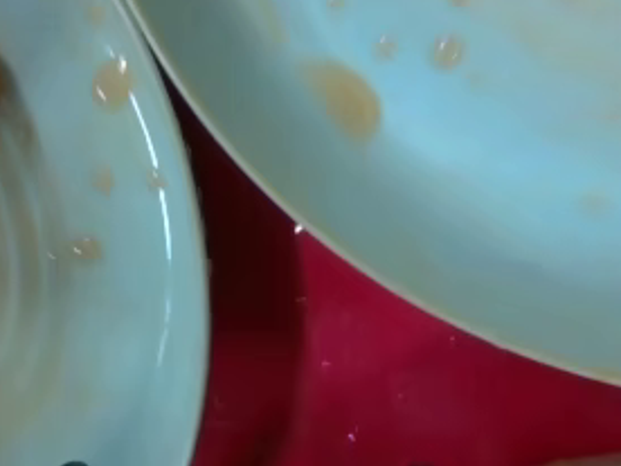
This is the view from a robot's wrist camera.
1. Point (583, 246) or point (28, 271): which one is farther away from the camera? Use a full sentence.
Between point (583, 246) and point (28, 271), the greater distance from the camera belongs to point (28, 271).
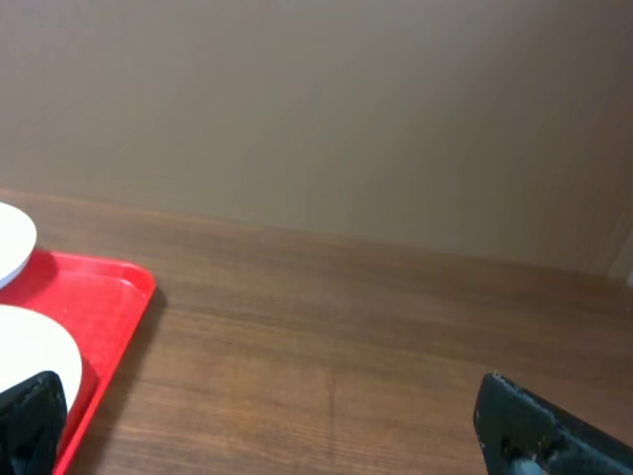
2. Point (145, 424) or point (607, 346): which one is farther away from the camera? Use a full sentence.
Between point (145, 424) and point (607, 346), the greater distance from the camera belongs to point (607, 346).
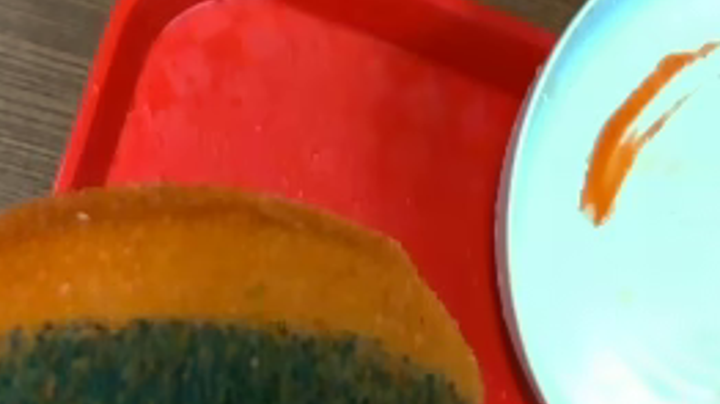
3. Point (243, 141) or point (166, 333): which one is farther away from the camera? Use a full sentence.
Between point (243, 141) and point (166, 333), the greater distance from the camera belongs to point (243, 141).
